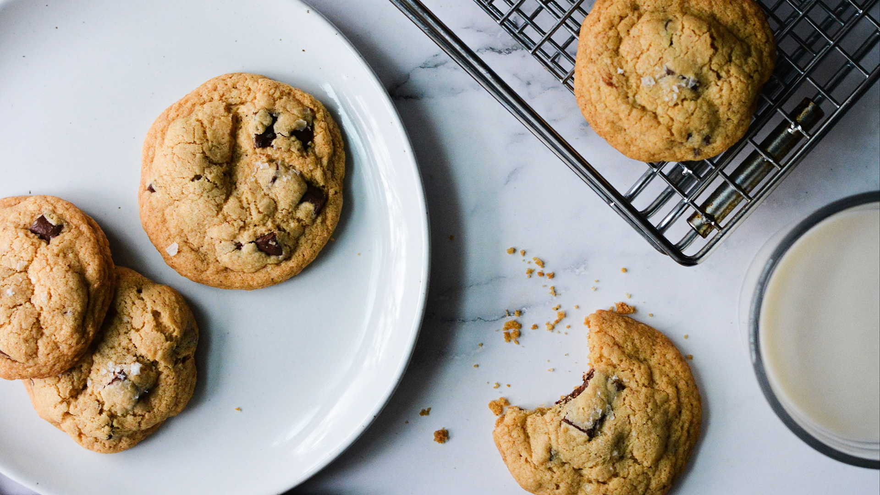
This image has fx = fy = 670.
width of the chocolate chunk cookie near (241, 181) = 81 mm
